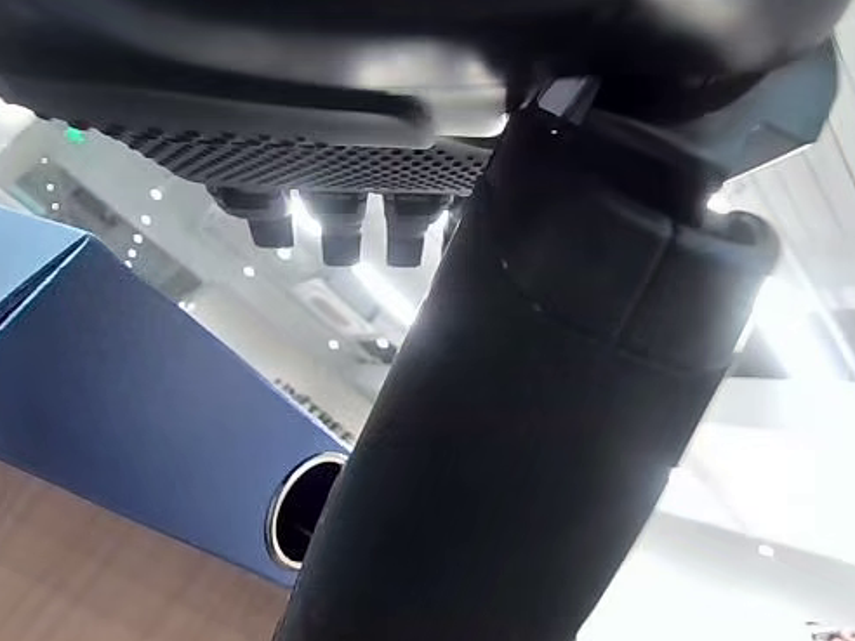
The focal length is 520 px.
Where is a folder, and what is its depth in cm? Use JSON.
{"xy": [86, 398], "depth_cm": 15.5}
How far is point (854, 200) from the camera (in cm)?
209.9
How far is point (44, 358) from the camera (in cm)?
14.8
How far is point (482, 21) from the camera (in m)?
0.041
